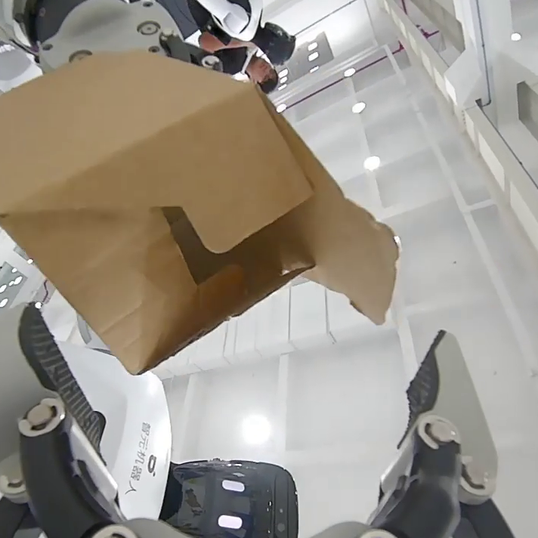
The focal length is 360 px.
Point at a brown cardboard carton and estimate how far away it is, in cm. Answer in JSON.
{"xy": [156, 187], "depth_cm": 10.3}
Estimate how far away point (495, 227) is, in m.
4.84
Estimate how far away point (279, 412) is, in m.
4.96
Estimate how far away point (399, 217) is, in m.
5.69
